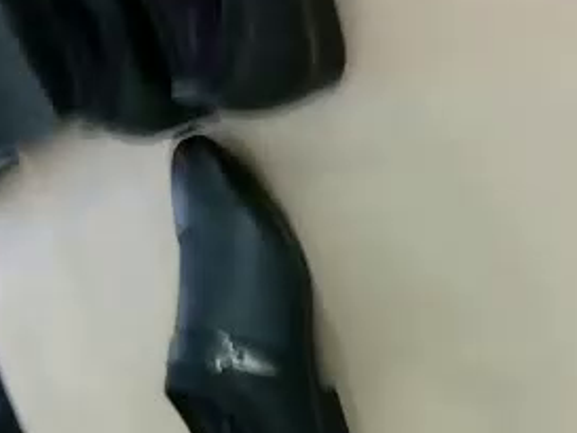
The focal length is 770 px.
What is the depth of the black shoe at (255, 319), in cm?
52.6
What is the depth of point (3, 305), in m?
0.970
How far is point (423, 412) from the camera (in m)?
0.499
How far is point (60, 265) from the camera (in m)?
0.806
